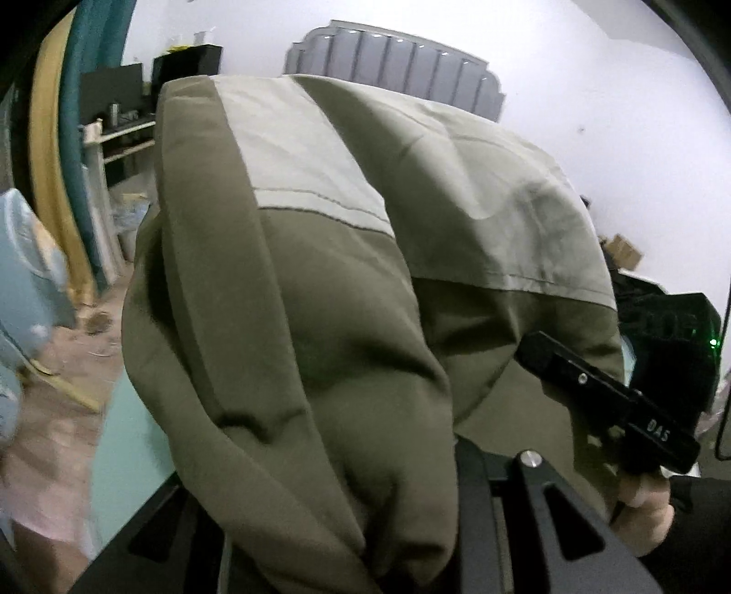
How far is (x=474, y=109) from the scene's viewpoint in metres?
1.602

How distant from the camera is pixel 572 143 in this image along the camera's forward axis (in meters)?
1.818

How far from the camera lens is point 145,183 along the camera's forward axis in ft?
3.974

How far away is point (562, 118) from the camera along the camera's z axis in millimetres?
1644

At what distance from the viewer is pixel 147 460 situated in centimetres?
18.4

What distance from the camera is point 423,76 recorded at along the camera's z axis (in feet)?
4.663

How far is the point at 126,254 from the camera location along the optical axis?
1.108 metres

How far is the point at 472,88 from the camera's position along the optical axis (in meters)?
1.473
